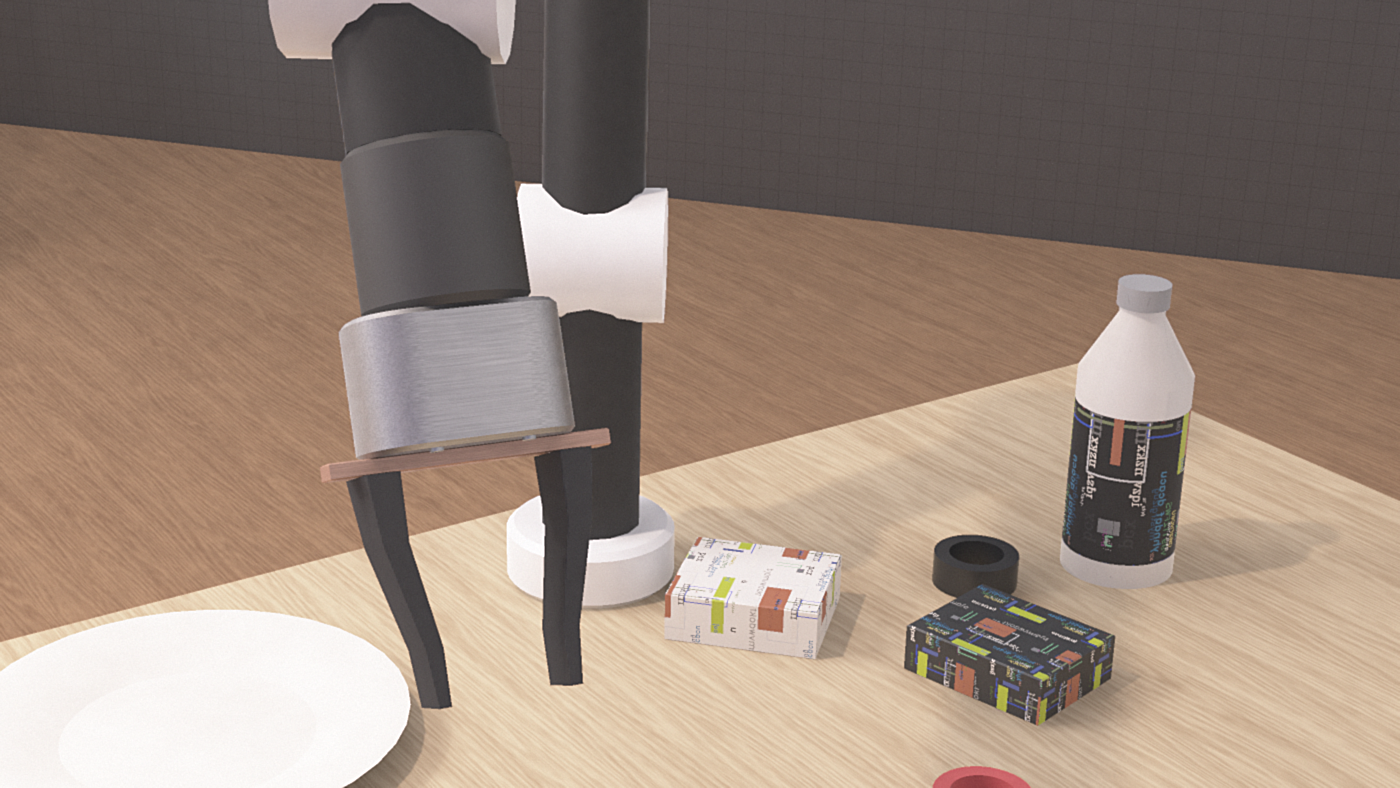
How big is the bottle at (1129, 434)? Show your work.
Real size ≈ 18.4 cm
Edges: (1112, 587), (1147, 275)
Size in the image = √((1147 - 1112)² + (587 - 275)²) = 314 px
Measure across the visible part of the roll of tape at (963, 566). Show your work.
Real size ≈ 4.9 cm
Edges: (933, 566), (1018, 566)
Size in the image = 1018 - 933 = 85 px
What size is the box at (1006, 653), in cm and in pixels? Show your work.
Real size ≈ 10.0 cm
Edges: (918, 619), (1095, 688)
Size in the image = √((1095 - 918)² + (688 - 619)²) = 190 px
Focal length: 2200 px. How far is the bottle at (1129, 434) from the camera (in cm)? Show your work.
Distance from the camera = focal length × real size / size in the image = 2200 × 18.4 / 314 = 128.9 cm
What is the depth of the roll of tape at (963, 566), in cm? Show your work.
Distance from the camera = focal length × real size / size in the image = 2200 × 4.9 / 85 = 126.8 cm
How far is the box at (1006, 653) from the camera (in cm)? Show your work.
Distance from the camera = focal length × real size / size in the image = 2200 × 10.0 / 190 = 115.8 cm
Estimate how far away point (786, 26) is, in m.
4.04
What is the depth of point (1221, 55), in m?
3.83
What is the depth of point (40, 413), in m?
3.16
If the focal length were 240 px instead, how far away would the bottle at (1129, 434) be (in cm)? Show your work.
Distance from the camera = focal length × real size / size in the image = 240 × 18.4 / 314 = 14.1 cm
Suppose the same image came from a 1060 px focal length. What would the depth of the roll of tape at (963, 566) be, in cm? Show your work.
Distance from the camera = focal length × real size / size in the image = 1060 × 4.9 / 85 = 61.1 cm
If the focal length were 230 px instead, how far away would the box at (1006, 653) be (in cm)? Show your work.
Distance from the camera = focal length × real size / size in the image = 230 × 10.0 / 190 = 12.1 cm
